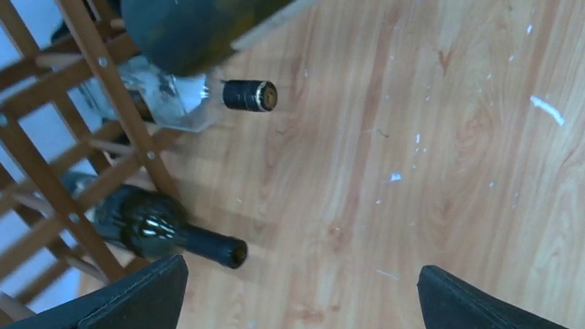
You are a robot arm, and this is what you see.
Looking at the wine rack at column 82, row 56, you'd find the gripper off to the right in this shot.
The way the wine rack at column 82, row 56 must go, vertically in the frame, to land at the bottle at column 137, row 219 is down.
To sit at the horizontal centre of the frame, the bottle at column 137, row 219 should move right.
